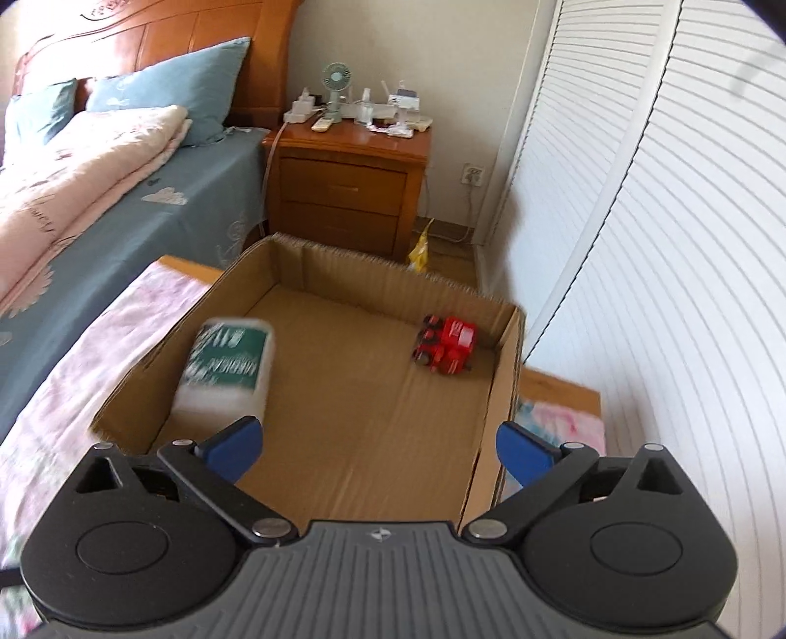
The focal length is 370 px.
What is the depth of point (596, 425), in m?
0.313
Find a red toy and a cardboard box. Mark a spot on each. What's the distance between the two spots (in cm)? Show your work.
Red toy: at (446, 342), depth ≈ 30.9 cm
Cardboard box: at (369, 435), depth ≈ 27.5 cm
Difference in the image plane ≈ 9.6 cm
Depth difference = 30.9 - 27.5 = 3.4 cm
Total distance = √(difference in the image plane² + depth difference²) = √(9.6² + 3.4²) = 10.2 cm
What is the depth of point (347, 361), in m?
0.323
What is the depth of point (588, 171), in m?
0.614
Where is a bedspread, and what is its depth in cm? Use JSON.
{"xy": [154, 313], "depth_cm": 34.4}
